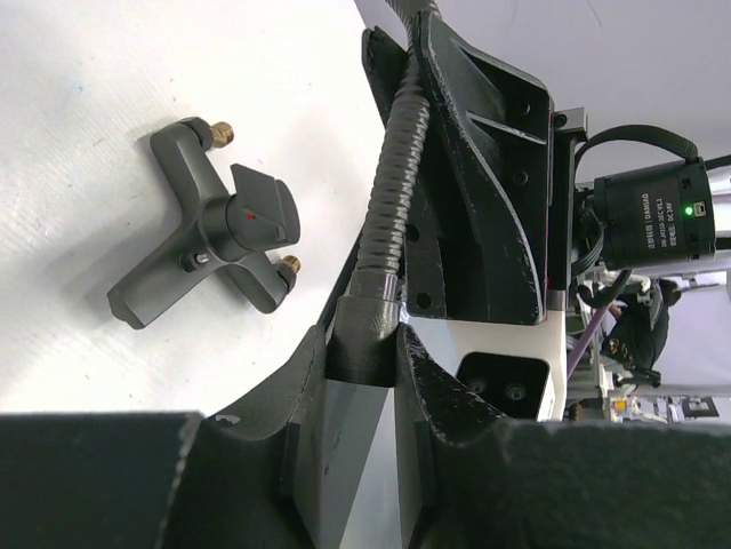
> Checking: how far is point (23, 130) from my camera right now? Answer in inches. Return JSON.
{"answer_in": 10.9}
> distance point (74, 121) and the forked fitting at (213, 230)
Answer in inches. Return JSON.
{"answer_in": 4.5}
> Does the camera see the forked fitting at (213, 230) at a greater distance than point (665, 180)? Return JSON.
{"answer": true}
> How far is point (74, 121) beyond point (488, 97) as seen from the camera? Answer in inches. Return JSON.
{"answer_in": 5.2}
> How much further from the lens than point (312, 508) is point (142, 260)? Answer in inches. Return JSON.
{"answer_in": 9.2}
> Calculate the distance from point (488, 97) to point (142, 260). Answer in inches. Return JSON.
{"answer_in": 10.8}
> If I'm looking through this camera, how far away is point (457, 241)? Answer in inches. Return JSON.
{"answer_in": 7.7}
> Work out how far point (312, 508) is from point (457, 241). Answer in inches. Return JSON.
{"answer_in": 5.0}
